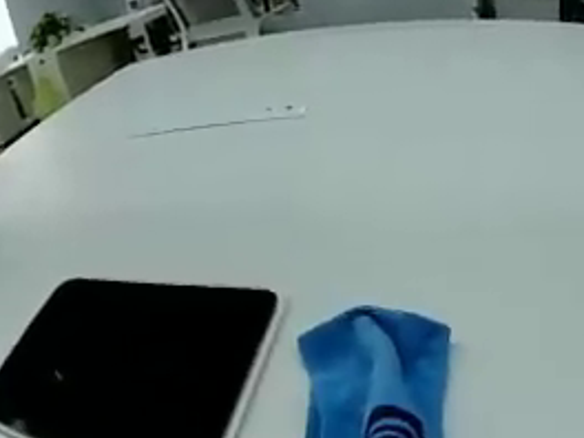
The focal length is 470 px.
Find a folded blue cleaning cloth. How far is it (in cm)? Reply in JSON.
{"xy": [379, 392], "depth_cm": 22.0}
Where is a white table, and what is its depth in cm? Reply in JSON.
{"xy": [527, 191], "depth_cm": 38.2}
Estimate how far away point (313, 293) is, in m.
0.323
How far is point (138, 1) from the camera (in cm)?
375.6
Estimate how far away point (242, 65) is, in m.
0.887
